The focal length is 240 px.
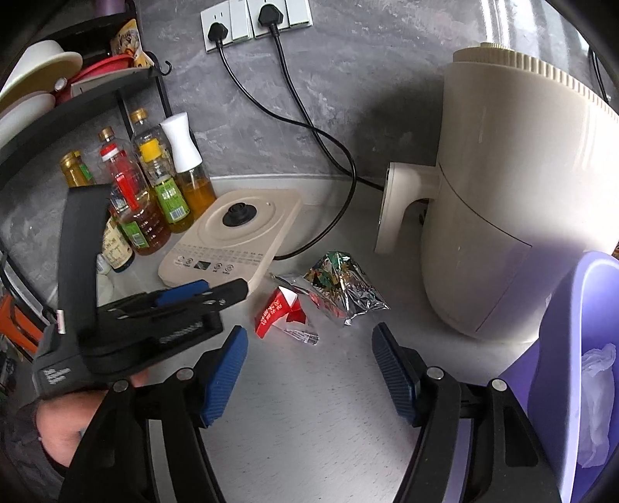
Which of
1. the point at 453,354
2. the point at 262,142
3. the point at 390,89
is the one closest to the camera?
the point at 453,354

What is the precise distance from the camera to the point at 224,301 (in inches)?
6.59

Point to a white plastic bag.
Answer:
[596, 398]

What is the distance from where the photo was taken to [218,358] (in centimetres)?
8.8

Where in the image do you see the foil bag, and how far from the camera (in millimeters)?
(342,288), 218 millimeters

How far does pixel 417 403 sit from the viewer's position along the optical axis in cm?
6.5

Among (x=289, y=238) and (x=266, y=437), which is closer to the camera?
(x=266, y=437)

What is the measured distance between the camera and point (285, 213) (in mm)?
348

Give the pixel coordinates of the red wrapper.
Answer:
(277, 311)

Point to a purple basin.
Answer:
[557, 348]

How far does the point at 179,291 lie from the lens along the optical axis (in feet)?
0.645

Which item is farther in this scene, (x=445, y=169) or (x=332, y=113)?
(x=332, y=113)

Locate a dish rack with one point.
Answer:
[96, 94]

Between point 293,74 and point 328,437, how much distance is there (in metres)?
0.433

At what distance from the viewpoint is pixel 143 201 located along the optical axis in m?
0.326

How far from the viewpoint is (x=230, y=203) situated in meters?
0.396

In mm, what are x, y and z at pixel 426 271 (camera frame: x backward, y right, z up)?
(-237, 128, -7)

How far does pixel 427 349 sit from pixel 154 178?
472mm

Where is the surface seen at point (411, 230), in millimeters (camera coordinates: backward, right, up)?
(-332, 152, 53)

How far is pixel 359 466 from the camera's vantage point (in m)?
0.141

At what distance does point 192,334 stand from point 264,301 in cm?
16.2

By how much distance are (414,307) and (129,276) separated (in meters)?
0.455
